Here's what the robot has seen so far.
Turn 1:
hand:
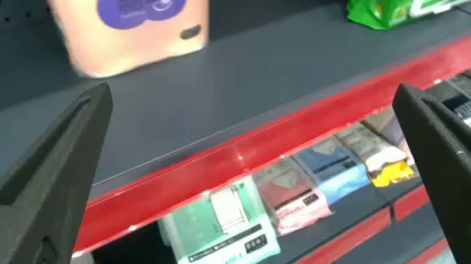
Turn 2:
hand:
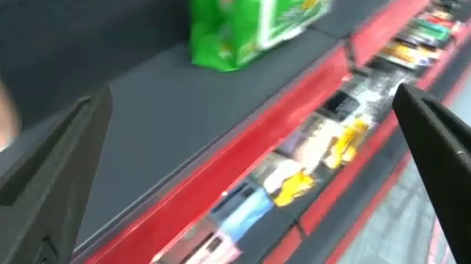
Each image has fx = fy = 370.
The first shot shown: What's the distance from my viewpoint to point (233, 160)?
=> I'd say 34.1 cm.
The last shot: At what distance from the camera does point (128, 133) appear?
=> I'd estimate 32.7 cm.
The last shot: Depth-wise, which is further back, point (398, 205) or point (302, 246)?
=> Point (398, 205) is the more distant one.
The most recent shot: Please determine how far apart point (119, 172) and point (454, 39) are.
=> Best guess: 120.0 cm.
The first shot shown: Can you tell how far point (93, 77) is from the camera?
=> Its depth is about 39.3 cm.
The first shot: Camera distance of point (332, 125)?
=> Depth: 38.6 cm.
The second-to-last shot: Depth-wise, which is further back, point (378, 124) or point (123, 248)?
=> Looks like point (378, 124).
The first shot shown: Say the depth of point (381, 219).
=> About 77.0 cm from the camera.
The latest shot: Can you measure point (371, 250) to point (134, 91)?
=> Roughly 108.8 cm in a straight line.
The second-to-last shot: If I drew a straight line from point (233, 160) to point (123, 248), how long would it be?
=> I get 46.0 cm.
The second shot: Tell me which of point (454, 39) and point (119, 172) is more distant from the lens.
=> Point (454, 39) is further.
